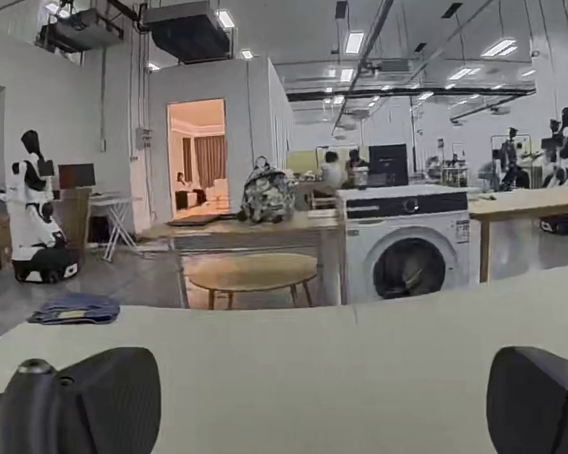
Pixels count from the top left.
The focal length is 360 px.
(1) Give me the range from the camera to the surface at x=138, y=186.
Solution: 619.6 cm
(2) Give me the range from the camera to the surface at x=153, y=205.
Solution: 669.1 cm
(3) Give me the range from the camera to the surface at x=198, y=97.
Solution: 641.7 cm
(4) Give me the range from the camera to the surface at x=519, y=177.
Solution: 607.1 cm
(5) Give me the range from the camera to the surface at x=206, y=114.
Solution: 669.8 cm
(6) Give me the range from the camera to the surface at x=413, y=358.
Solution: 74.7 cm
